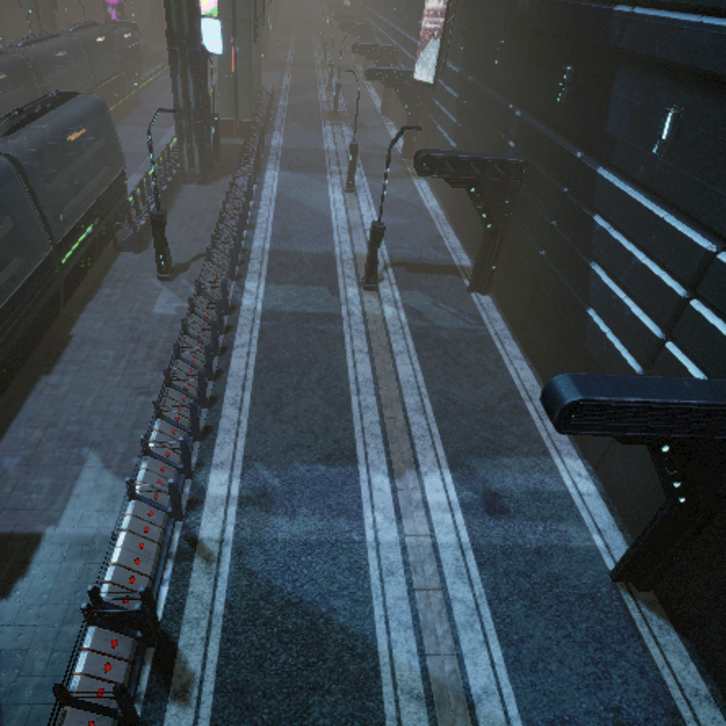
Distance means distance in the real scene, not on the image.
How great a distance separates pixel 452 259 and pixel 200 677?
18.8 metres

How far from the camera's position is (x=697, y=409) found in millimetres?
7915

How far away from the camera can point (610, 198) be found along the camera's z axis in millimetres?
13237

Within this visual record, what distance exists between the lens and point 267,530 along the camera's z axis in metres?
10.8

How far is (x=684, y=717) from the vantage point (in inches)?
355

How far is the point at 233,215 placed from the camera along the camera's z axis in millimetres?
23063

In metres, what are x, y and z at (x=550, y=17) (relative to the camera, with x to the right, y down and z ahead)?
(5.57, -10.44, 16.96)

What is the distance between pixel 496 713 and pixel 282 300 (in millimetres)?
13842

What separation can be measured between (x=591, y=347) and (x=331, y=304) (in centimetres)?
870

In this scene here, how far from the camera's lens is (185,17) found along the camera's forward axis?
22995 mm

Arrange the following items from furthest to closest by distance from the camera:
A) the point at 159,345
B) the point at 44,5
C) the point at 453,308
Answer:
1. the point at 44,5
2. the point at 453,308
3. the point at 159,345

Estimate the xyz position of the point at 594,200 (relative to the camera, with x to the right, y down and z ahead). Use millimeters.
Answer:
(5726, -4047, 13920)

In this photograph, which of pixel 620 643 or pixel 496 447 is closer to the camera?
pixel 620 643

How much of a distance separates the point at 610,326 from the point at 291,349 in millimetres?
8707

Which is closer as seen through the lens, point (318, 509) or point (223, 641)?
point (223, 641)

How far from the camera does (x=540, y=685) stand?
9062 millimetres

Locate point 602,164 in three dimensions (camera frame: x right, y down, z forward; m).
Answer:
(6.00, -5.01, 14.15)

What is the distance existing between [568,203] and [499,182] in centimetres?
348

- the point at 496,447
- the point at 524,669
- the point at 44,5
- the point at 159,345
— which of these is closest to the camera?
the point at 524,669

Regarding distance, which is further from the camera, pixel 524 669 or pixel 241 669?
pixel 524 669

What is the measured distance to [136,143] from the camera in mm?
35953

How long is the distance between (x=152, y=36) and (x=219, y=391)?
73.9 meters

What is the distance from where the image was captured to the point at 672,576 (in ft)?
35.1
